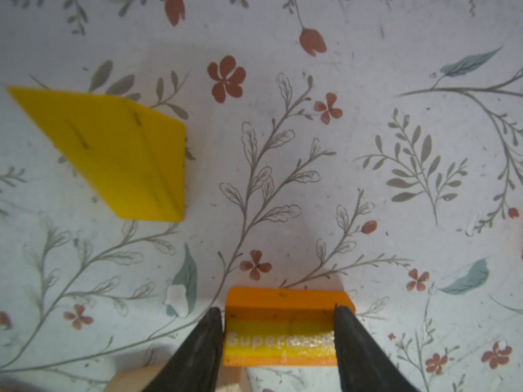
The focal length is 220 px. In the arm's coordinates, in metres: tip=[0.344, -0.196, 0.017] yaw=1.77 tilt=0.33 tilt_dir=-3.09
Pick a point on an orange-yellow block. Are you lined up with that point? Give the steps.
Orange-yellow block: at (280, 326)
Spot straight below the gripper: (278, 316)
Gap right in the picture ≈ 0.001 m
Gap up in the picture ≈ -0.003 m
Picture right, in the arm's axes = (cos(yaw), sin(yaw)) = (cos(1.77), sin(1.77)) = (-0.198, 0.980)
Picture up, in the arm's axes = (-sin(yaw), cos(yaw)) = (-0.980, -0.198)
Move = gap right × picture right + gap up × picture up = 0.001 × (-0.198, 0.980) + (-0.003) × (-0.980, -0.198) = (0.003, 0.002) m
Target = tip + move = (0.344, -0.196) + (0.003, 0.002) = (0.347, -0.194) m
Length of the move = √(0.003² + 0.002²) = 0.004 m
Lined up (within 0.02 m)? 0.004 < 0.02, so yes
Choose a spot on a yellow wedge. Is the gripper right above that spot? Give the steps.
Yellow wedge: at (114, 156)
Spot straight below the gripper: (278, 316)
Gap right in the picture ≈ -0.051 m
Gap up in the picture ≈ 0.064 m
Picture right, in the arm's axes = (cos(yaw), sin(yaw)) = (cos(1.77), sin(1.77)) = (-0.198, 0.980)
Picture up, in the arm's axes = (-sin(yaw), cos(yaw)) = (-0.980, -0.198)
Move = gap right × picture right + gap up × picture up = -0.051 × (-0.198, 0.980) + 0.064 × (-0.980, -0.198) = (-0.053, -0.063) m
Target = tip + move = (0.344, -0.196) + (-0.053, -0.063) = (0.291, -0.259) m
Length of the move = √((-0.053)² + (-0.063)²) = 0.082 m
Lined up (within 0.02 m)? 0.082 ≥ 0.02, so no
